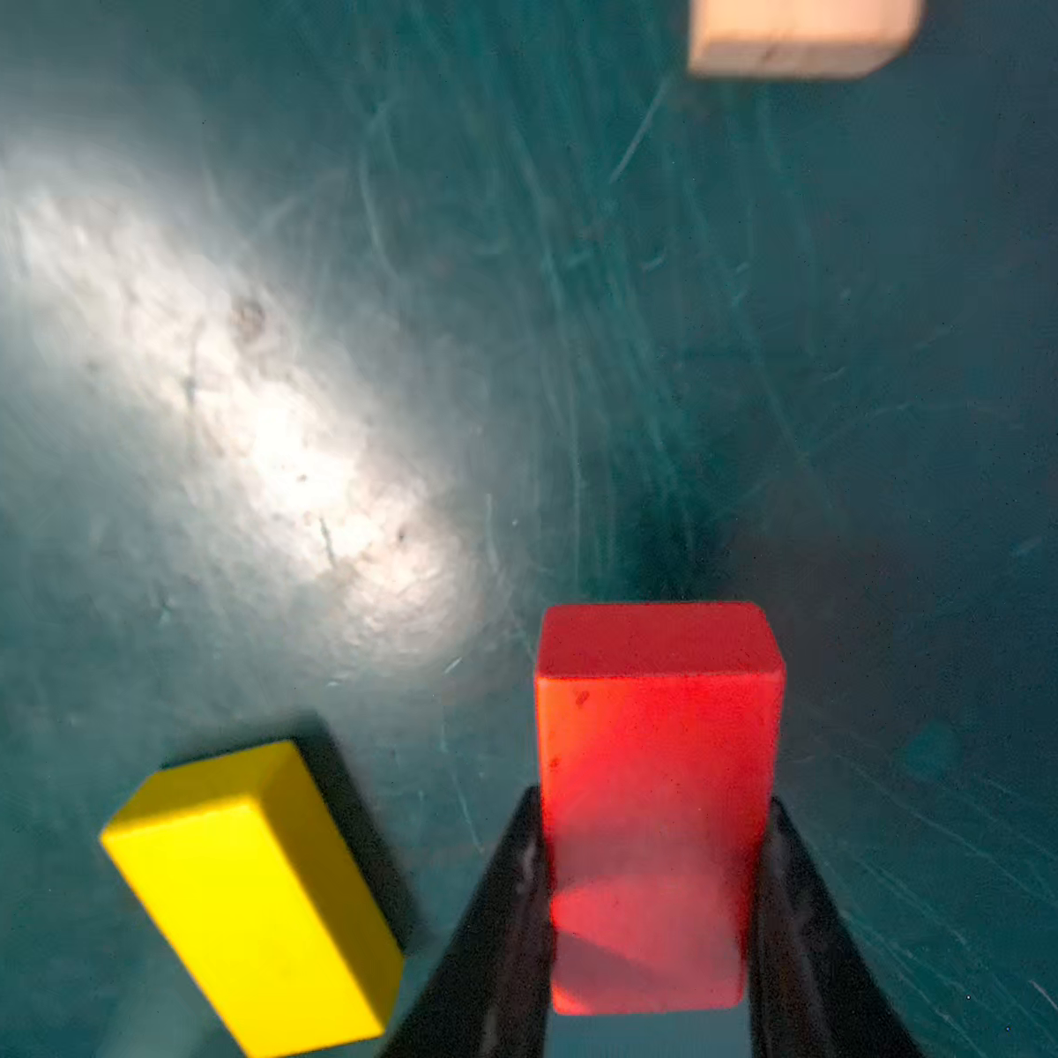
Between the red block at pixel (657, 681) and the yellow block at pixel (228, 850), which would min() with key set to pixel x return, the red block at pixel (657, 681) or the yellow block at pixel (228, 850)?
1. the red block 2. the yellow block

2.

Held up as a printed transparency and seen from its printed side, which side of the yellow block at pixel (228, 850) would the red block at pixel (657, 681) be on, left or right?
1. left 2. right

2.

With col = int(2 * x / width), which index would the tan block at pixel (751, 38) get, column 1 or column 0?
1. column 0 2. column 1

2.

